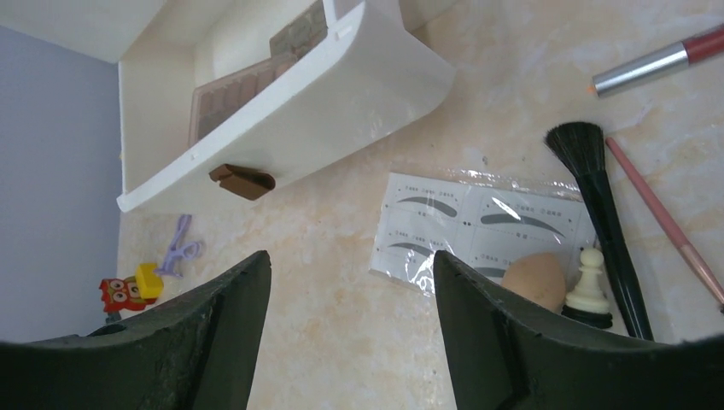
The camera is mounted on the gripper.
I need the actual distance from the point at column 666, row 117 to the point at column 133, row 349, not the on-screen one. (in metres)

0.248m

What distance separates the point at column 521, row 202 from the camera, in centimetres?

23.5cm

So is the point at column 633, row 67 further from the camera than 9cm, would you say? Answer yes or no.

Yes

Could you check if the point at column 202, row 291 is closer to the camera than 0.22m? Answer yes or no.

Yes

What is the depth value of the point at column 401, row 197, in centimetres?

29.5cm

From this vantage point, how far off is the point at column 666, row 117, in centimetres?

19.2cm

